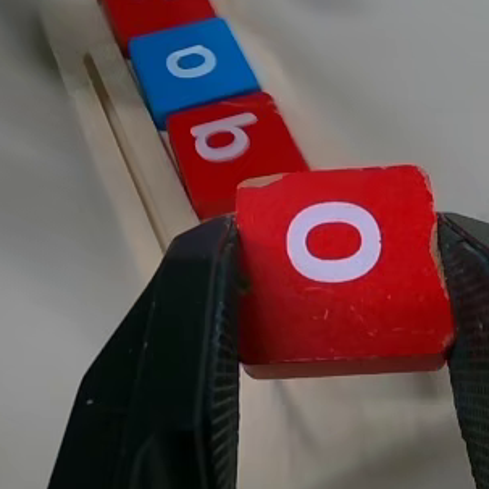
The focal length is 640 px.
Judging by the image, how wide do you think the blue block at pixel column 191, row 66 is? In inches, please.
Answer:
about 1.2 inches
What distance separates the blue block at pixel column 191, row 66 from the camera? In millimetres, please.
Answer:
about 178 millimetres
